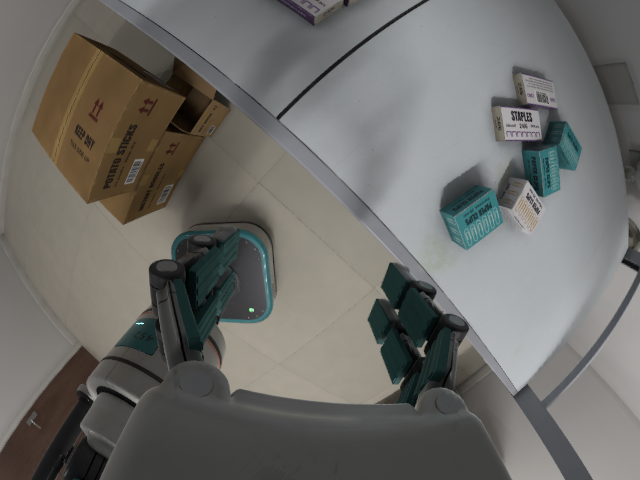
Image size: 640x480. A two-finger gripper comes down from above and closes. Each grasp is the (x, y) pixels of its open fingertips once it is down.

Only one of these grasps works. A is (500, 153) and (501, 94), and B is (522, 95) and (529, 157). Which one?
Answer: A

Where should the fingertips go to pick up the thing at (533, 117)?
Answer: [[500, 92], [508, 157]]

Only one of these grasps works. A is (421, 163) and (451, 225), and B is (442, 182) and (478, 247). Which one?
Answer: B

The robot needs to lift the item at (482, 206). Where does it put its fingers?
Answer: [[458, 255], [470, 170]]

